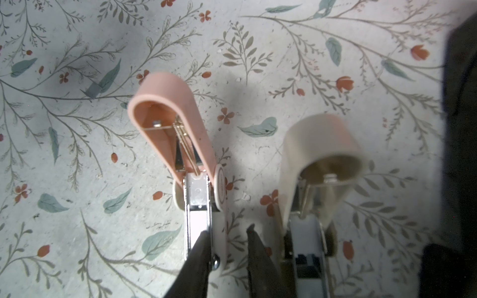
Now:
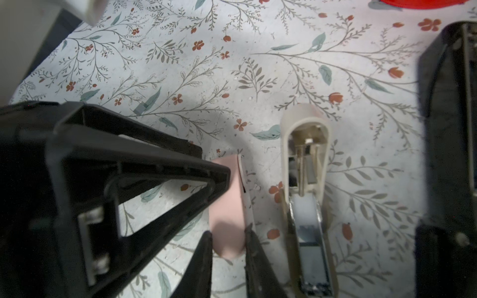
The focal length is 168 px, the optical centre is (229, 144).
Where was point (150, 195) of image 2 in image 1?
[115, 205]
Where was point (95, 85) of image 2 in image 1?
[29, 52]
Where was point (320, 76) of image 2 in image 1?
[327, 53]
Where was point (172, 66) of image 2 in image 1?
[135, 29]
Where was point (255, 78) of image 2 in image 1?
[245, 52]
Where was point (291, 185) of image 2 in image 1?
[293, 210]
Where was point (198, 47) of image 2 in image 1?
[169, 3]
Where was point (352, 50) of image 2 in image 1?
[369, 18]
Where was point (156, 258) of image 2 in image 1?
[128, 281]
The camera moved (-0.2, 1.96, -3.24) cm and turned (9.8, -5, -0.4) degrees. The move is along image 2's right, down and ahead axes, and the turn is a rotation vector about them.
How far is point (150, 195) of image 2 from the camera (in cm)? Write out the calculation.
Same point in image 1: (115, 205)
Lens distortion: small
Corrected for the turn = (115, 205) rotated by (-9.8, 5, 0.4) degrees = (127, 235)
Disparity in y = 235 - 195 = 40 px
Pixels from centre = 235 - 144 = 91 px
Depth = (focal length * move down - pixels from centre * move ahead) / disparity = (168 * 1.96 - 91 * (-3.24)) / 40 = (329.28 - (-294.84)) / 40 = 624.12 / 40 = 15.6 cm
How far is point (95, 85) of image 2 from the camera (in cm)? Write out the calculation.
Same point in image 1: (29, 52)
Lens distortion: small
Corrected for the turn = (29, 52) rotated by (-9.8, 5, 0.4) degrees = (73, 91)
Disparity in x = 73 - 95 = -22 px
Pixels from centre = 73 - 229 = -156 px
Depth = (focal length * move right - pixels from centre * move ahead) / disparity = (168 * (-0.2) - (-156) * (-3.24)) / (-22) = (-33.6 - 505.44) / (-22) = -539.04 / (-22) = 24.5 cm
